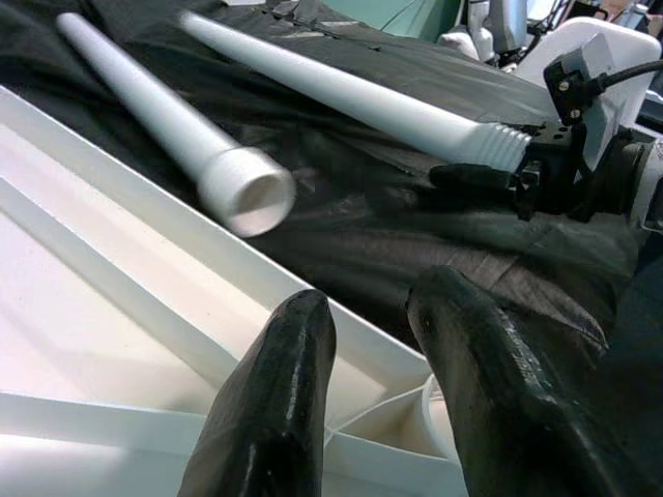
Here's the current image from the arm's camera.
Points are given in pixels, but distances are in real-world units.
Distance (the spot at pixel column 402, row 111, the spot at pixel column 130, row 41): 31 cm
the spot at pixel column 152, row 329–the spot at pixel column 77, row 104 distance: 26 cm
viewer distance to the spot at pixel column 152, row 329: 18 cm
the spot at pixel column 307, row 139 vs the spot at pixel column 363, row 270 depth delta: 11 cm
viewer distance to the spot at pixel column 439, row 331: 9 cm
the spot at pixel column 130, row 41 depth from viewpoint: 45 cm
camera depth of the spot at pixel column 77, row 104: 34 cm
